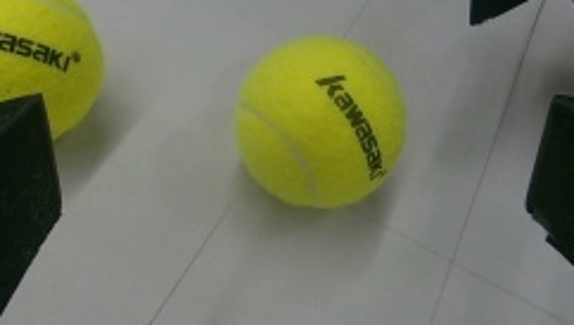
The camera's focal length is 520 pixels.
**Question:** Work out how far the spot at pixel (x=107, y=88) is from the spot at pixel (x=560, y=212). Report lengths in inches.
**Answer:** 8.1

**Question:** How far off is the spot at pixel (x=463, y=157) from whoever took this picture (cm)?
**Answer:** 25.3

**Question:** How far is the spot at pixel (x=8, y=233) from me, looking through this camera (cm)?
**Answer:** 7.6

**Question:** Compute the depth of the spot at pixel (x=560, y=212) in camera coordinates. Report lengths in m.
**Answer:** 0.088

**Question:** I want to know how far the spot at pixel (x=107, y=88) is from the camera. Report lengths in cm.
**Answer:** 24.0

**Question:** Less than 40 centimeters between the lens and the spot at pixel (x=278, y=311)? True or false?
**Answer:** True.

